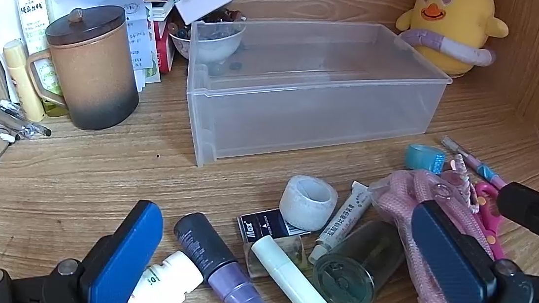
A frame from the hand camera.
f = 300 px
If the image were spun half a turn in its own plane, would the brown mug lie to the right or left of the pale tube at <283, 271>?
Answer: right
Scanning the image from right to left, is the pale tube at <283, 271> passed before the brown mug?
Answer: yes
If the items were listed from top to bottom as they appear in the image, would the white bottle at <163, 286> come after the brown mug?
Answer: yes
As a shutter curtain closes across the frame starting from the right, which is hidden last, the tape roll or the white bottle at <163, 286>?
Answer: the white bottle
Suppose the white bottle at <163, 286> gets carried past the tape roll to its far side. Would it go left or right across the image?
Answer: right
